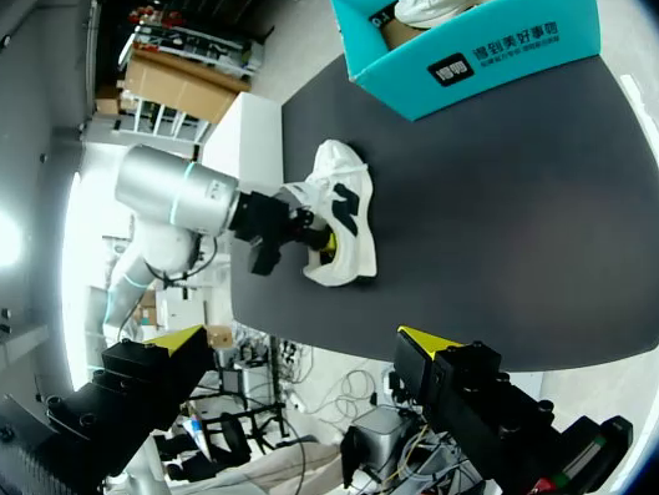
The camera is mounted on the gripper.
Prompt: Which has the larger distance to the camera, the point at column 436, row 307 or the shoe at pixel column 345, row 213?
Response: The shoe at pixel column 345, row 213

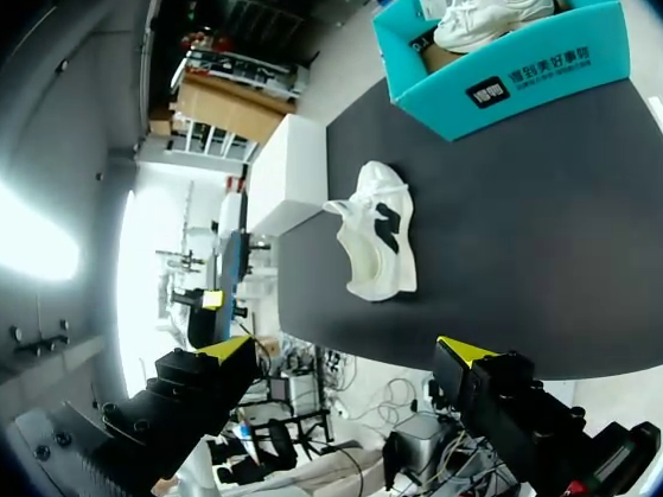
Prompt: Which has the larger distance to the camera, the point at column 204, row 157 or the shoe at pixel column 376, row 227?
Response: The point at column 204, row 157

